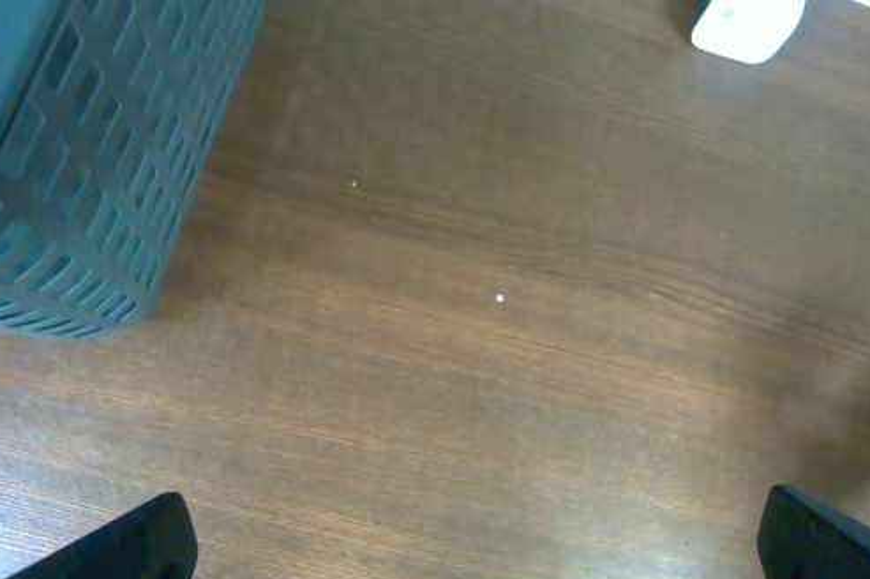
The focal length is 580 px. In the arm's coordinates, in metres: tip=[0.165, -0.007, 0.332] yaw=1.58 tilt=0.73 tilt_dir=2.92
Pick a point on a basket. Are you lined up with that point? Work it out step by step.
Basket: at (66, 133)
Spot straight below the gripper: (383, 477)
Offset right in the image ≈ -0.151 m
Offset up in the image ≈ 0.144 m
Image right, in the arm's axes = (cos(yaw), sin(yaw)) = (cos(1.58), sin(1.58)) = (-0.009, 1.000)
Image up, in the arm's axes = (-sin(yaw), cos(yaw)) = (-1.000, -0.009)
Move = offset right × image right + offset up × image up = -0.151 × (-0.009, 1.000) + 0.144 × (-1.000, -0.009) = (-0.143, -0.152) m
New position = tip + move = (0.165, -0.007) + (-0.143, -0.152) = (0.022, -0.159) m
Distance to move = √((-0.143)² + (-0.152)²) = 0.209 m
Lined up (within 0.02 m)? 0.209 ≥ 0.02, so no
